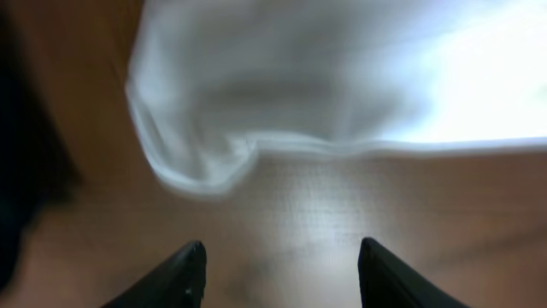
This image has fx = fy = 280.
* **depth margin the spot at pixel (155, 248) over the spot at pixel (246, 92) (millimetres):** 33
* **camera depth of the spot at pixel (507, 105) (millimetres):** 138
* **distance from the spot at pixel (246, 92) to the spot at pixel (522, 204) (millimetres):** 164
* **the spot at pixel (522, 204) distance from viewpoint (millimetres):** 153
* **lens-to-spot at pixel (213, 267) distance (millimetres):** 180
